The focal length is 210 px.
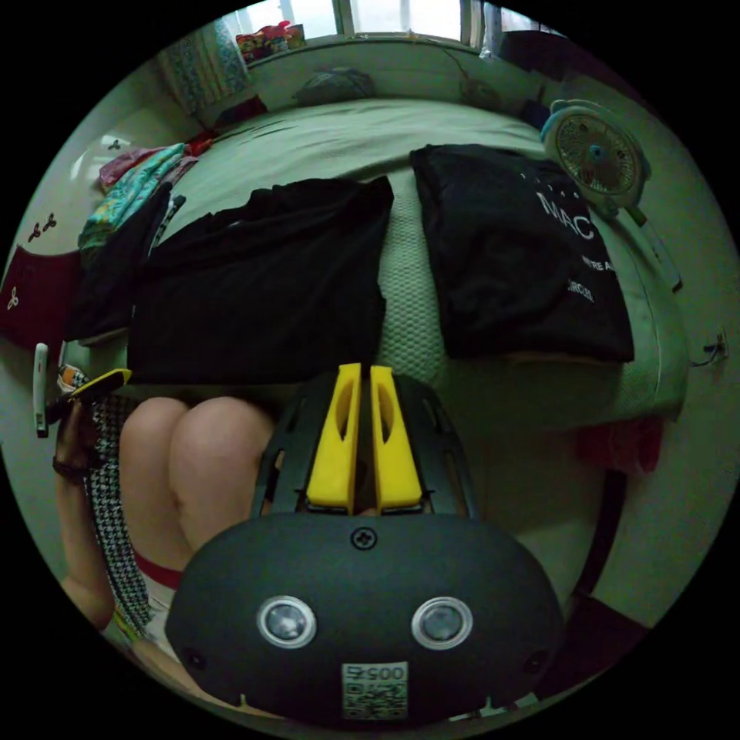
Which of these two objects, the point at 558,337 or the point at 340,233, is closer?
the point at 558,337

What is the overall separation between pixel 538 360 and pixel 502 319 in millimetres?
72

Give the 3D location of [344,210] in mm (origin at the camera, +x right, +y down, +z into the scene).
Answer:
(-40, -234, 253)

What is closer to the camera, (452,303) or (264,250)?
(452,303)

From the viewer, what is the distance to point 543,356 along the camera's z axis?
171 mm

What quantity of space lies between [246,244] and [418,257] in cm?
26.3

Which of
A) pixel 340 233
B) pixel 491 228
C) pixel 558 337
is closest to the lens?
pixel 558 337

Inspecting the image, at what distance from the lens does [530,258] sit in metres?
0.17

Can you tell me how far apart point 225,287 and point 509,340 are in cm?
35.0

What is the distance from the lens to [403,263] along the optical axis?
24.0 cm

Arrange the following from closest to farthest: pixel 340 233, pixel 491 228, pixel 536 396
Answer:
pixel 491 228
pixel 536 396
pixel 340 233

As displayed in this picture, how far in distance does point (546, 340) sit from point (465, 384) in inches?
3.69

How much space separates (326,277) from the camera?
0.760ft

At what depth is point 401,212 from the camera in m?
0.26

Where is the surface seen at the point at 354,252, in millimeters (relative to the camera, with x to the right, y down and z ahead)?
(-21, -147, 236)

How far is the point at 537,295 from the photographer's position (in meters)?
0.16

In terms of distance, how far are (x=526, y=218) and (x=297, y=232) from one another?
0.30 meters

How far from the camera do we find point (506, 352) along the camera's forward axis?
0.556ft

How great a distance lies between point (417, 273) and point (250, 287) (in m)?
0.21

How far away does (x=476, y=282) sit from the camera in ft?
0.58

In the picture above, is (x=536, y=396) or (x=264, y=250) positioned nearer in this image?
(x=536, y=396)

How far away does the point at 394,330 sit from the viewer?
0.735ft

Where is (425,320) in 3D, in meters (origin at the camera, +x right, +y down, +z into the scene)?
(0.057, -0.058, 0.220)
